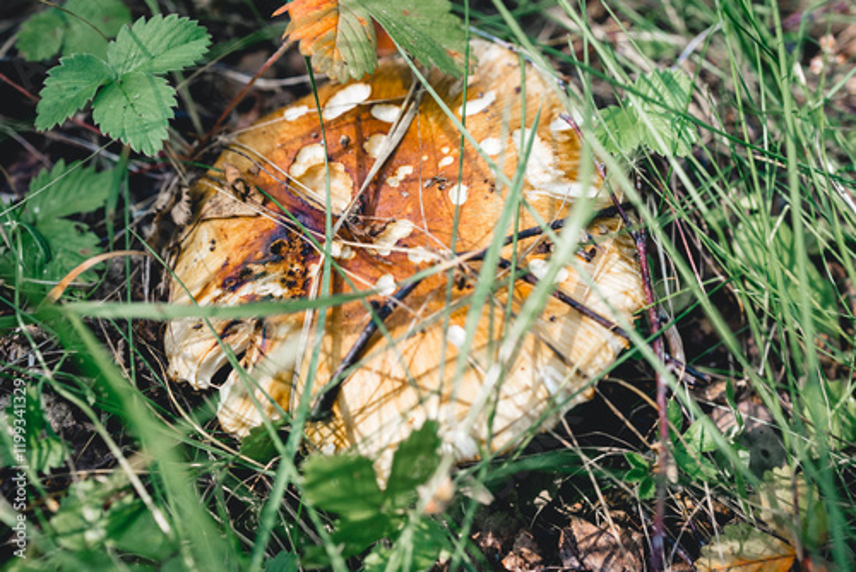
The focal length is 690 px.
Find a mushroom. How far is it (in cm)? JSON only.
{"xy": [384, 254], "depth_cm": 20.4}
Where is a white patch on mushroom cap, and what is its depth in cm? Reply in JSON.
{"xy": [548, 170], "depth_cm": 21.2}
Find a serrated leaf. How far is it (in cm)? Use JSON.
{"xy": [158, 45], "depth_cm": 22.1}
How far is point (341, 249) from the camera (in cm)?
20.6
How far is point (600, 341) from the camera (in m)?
0.186
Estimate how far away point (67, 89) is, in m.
0.215
